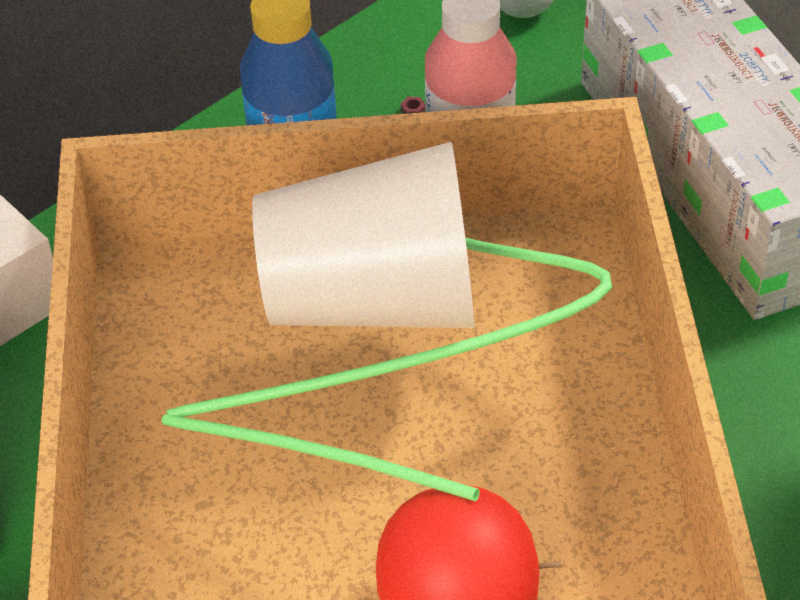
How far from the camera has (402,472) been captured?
752 millimetres

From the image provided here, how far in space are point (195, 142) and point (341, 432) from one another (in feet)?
0.560

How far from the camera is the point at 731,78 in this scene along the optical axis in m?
0.920

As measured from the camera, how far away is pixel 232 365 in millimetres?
886

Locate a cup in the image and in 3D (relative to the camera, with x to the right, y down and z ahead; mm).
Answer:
[367, 246], at (-15, -24, 782)

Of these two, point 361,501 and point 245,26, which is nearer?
point 361,501

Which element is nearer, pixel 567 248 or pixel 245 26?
pixel 567 248

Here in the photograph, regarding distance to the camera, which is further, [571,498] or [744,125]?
[744,125]

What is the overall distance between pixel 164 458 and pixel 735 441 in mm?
280

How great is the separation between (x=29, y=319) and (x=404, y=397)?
8.02 inches

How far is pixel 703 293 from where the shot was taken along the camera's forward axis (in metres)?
0.915

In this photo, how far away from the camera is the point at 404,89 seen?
1.029m

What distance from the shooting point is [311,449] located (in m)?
0.775

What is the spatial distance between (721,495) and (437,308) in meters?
0.154

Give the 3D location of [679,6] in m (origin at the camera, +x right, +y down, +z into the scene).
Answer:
(0.155, -0.163, 0.961)

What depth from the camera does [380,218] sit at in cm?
78.2

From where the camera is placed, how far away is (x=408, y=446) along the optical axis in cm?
84.9

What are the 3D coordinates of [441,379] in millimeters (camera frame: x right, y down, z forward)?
(21, 40, 876)
